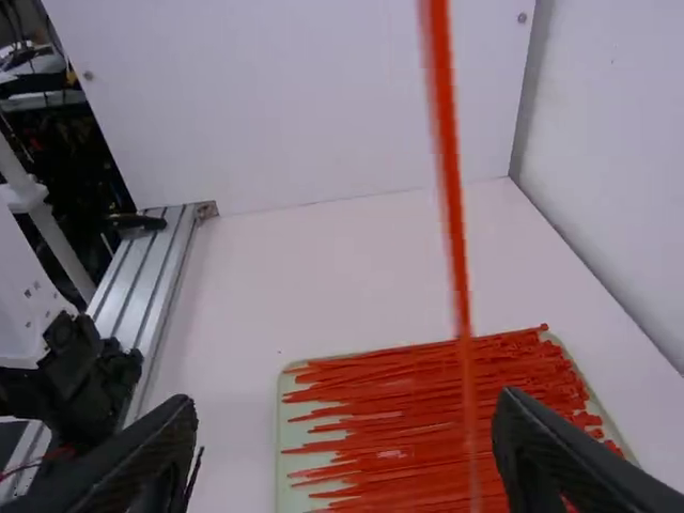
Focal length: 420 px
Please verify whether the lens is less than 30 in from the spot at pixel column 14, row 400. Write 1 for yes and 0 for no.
1
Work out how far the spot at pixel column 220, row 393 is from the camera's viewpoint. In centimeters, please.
53.7 cm
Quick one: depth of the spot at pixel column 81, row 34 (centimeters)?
64.0 cm
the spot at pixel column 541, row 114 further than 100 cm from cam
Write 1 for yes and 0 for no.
0
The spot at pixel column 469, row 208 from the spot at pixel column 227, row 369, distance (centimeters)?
53.4 cm
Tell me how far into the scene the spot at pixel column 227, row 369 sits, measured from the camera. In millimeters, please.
566 mm
